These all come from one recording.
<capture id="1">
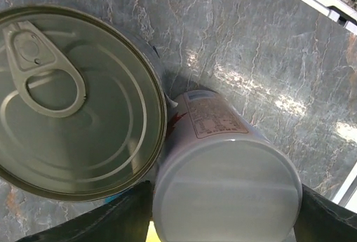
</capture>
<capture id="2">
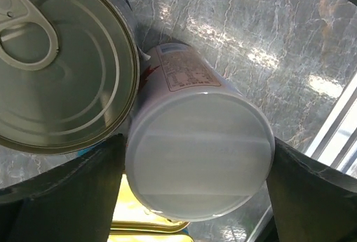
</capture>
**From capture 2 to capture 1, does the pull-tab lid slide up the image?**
No

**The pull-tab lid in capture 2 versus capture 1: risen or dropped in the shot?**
Risen

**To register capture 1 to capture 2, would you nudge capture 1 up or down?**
Up

